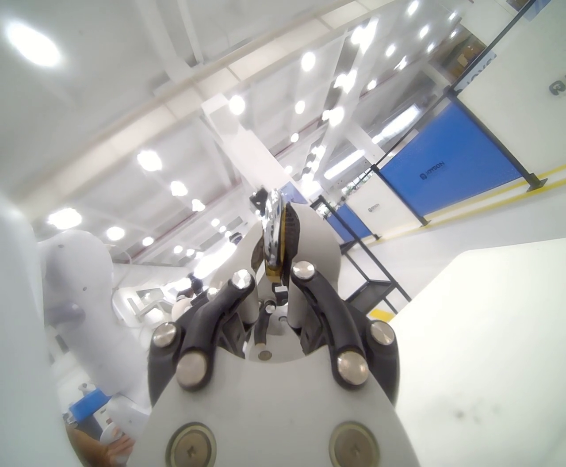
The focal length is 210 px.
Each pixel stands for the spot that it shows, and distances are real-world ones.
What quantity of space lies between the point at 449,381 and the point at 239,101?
4775 millimetres

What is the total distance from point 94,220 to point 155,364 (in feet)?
18.775

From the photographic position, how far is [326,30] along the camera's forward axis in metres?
3.846

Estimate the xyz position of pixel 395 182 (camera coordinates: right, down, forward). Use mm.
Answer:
(1471, -514, 2730)

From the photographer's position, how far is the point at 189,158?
15.006ft

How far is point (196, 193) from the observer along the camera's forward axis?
18.050ft

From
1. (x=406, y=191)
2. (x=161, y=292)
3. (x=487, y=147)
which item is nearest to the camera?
(x=487, y=147)

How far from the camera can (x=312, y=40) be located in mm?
3814

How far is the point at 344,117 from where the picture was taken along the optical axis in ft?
18.261

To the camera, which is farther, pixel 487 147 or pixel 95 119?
pixel 95 119

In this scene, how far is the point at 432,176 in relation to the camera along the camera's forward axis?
2290 mm

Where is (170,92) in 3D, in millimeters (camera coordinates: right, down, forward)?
(-1917, -2222, 3539)

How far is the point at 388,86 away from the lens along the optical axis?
217.95 inches

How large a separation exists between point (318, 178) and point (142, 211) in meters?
4.722

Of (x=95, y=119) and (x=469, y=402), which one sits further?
(x=95, y=119)

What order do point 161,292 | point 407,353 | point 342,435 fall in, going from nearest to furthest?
point 342,435 < point 407,353 < point 161,292

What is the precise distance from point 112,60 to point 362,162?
550.9 centimetres

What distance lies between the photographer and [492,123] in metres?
1.647

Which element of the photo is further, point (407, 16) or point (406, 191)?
point (407, 16)

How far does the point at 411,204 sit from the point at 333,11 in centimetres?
408.9

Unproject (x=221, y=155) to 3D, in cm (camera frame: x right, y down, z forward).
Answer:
(-139.6, -156.1, 492.6)

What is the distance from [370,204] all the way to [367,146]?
10.077 ft

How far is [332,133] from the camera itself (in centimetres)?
580.8
